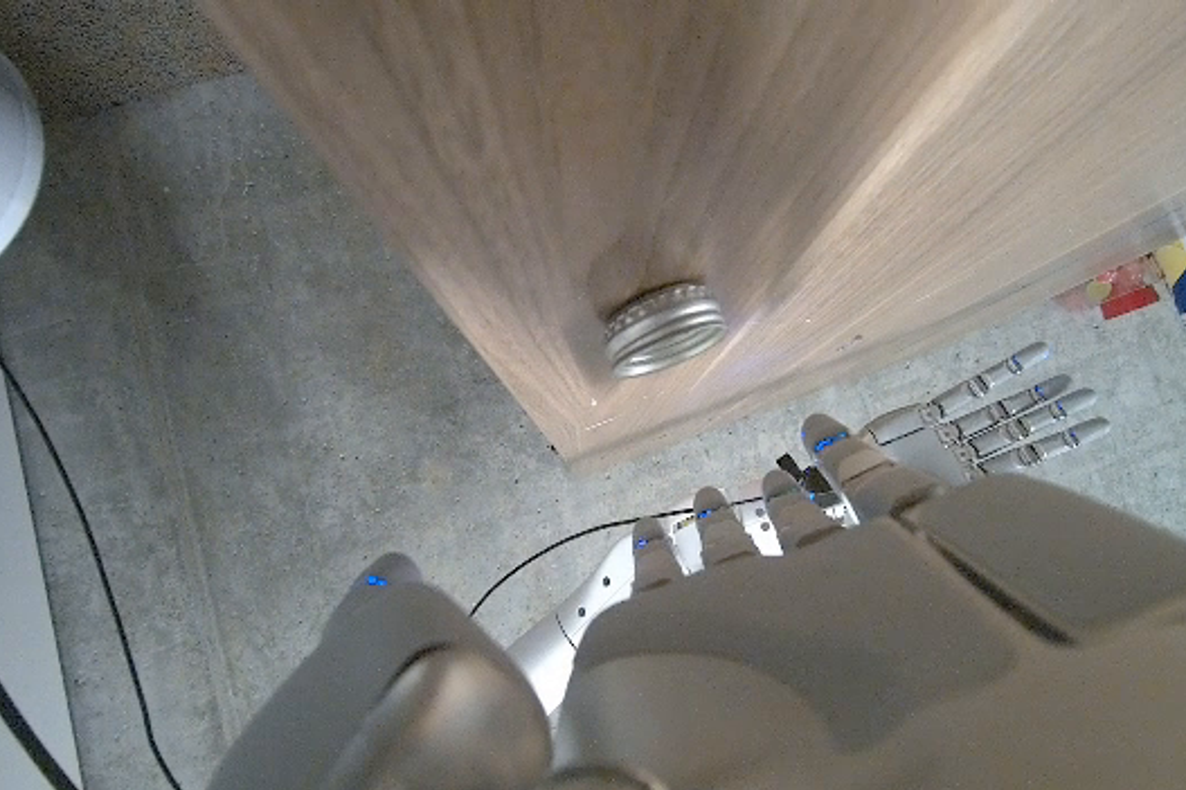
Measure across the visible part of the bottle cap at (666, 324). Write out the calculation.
Real size ≈ 3.5 cm
Endpoints: (606, 349), (719, 304)
Size in the image = √((719 − 606)² + (349 − 304)²) = 122 px
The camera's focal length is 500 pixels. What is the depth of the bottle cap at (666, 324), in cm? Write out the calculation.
Depth = focal length × real size ÷ size in the image = 500 × 3.5 ÷ 122 = 14.3 cm
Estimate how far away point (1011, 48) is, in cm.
9.3
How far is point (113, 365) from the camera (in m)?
0.868
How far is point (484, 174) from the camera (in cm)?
7.6
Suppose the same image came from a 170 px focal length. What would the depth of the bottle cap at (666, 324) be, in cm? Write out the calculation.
Depth = focal length × real size ÷ size in the image = 170 × 3.5 ÷ 122 = 4.9 cm
